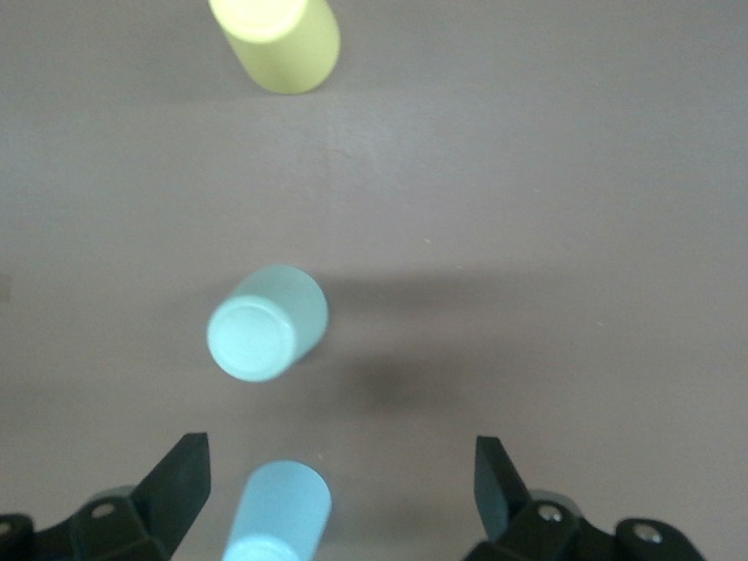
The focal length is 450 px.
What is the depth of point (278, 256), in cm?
35.6
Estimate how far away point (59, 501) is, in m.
0.394
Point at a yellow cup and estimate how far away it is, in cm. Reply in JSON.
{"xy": [284, 41], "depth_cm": 26.3}
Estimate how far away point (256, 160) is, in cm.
34.5
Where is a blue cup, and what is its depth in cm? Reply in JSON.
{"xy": [286, 501], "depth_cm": 34.4}
